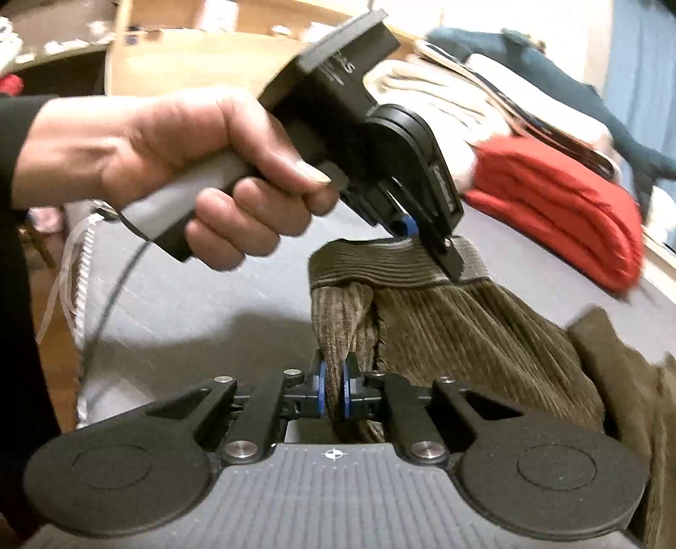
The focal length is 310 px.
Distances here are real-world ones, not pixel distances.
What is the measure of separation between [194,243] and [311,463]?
0.154 metres

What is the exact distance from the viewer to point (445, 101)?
0.921 meters

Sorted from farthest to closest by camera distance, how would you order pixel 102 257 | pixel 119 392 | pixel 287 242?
1. pixel 287 242
2. pixel 102 257
3. pixel 119 392

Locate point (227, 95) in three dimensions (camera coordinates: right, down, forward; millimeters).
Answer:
(-62, -107, 149)

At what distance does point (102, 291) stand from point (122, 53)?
34.38 inches

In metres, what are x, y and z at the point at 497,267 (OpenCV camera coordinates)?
(0.328, -0.034, 0.581)

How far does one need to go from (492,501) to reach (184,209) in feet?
0.621

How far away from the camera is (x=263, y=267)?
0.447 meters

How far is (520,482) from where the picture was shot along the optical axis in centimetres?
4.3

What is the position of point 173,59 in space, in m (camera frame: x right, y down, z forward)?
(-0.526, -0.730, 0.731)

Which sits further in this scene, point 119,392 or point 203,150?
point 119,392

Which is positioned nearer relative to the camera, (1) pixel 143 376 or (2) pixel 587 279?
(1) pixel 143 376

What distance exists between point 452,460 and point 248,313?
336 millimetres

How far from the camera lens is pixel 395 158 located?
6.95 inches

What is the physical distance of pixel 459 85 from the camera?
872 millimetres

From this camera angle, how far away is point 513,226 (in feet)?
2.720

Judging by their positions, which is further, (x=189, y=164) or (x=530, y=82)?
(x=530, y=82)

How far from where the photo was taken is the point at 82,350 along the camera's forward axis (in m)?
0.257

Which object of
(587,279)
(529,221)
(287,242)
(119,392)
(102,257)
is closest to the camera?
(119,392)

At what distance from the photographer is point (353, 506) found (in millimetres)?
43

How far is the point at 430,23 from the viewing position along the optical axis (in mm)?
1201

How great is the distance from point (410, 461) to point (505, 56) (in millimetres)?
1312

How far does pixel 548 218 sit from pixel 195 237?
882 mm
